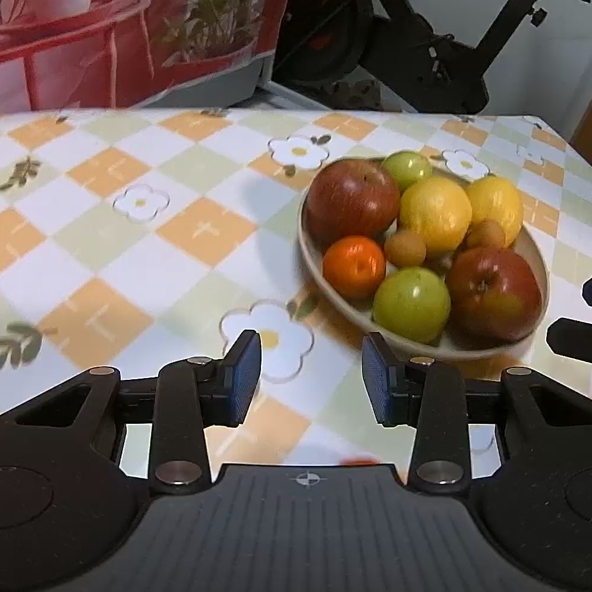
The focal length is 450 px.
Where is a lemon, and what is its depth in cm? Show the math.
Pixel: (435, 206)
Endpoints: (410, 185), (462, 239)
Size in pixels = sqrt((462 - 410)^2 + (239 - 185)^2) = 75 px
Real size ≈ 5.3 cm
Depth = focal length * real size / size in pixels = 450 * 5.3 / 75 = 31.8 cm
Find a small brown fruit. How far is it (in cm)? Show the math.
Pixel: (405, 249)
Endpoints: (384, 251), (426, 245)
Size in pixels = sqrt((426 - 384)^2 + (251 - 245)^2) = 42 px
Real size ≈ 2.7 cm
Depth = focal length * real size / size in pixels = 450 * 2.7 / 42 = 28.9 cm
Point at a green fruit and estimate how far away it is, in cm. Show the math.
Pixel: (412, 300)
Endpoints: (380, 286), (448, 317)
Size in pixels = sqrt((448 - 380)^2 + (317 - 286)^2) = 75 px
Real size ≈ 4.5 cm
Depth = focal length * real size / size in pixels = 450 * 4.5 / 75 = 27.0 cm
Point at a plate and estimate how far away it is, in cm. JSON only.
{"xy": [474, 348], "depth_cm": 27.0}
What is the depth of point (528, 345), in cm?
28.9
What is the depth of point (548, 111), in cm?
129.3
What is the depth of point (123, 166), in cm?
35.1
